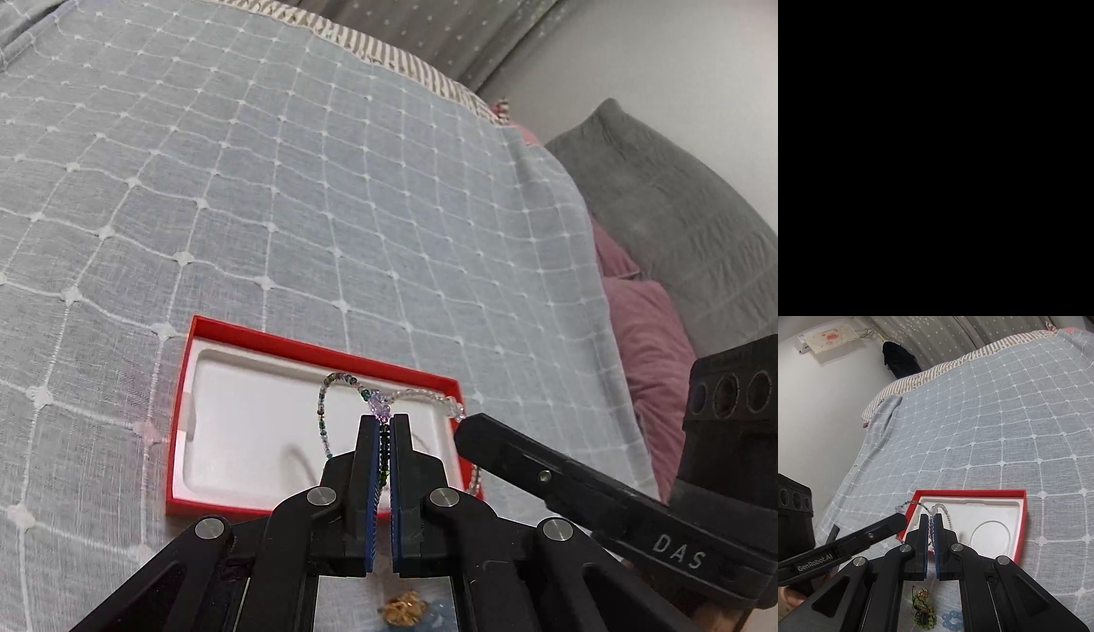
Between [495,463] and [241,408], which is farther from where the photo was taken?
[241,408]

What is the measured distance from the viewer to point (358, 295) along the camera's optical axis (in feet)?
1.100

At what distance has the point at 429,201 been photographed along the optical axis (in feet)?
1.863

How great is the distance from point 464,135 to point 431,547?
0.784 meters

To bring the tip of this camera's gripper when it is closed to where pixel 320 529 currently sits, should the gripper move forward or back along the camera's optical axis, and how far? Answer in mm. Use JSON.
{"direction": "back", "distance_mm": 59}

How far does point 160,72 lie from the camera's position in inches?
13.53

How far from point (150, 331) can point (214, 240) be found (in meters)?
0.106

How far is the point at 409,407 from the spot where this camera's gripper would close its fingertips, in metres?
0.101

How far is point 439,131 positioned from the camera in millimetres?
641

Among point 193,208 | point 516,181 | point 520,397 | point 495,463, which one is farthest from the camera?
point 516,181

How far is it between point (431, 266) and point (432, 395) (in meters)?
0.252

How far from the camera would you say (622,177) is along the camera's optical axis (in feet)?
3.547

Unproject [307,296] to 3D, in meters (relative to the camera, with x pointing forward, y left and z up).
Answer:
(0.294, 0.068, 0.024)

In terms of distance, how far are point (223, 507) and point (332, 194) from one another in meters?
0.385

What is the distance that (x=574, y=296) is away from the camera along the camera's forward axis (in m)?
0.614

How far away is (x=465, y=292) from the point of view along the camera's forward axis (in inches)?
18.60

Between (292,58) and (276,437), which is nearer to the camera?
(276,437)

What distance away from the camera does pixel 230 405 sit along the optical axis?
162 mm

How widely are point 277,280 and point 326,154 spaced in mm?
283

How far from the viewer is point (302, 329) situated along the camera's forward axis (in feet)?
0.881

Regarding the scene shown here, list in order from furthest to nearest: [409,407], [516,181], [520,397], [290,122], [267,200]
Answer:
1. [516,181]
2. [290,122]
3. [520,397]
4. [267,200]
5. [409,407]

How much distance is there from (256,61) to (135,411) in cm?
59.0

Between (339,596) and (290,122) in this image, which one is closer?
(339,596)

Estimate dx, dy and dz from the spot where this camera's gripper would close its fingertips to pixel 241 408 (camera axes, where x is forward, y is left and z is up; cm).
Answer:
(3.4, 7.4, -0.7)

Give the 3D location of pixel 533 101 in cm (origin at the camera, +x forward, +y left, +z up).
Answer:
(164.8, -84.9, 131.8)

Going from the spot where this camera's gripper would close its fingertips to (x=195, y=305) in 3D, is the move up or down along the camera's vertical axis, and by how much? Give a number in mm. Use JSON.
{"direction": "up", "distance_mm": 50}

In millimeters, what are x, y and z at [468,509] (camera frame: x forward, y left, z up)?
(74, -19, -43)
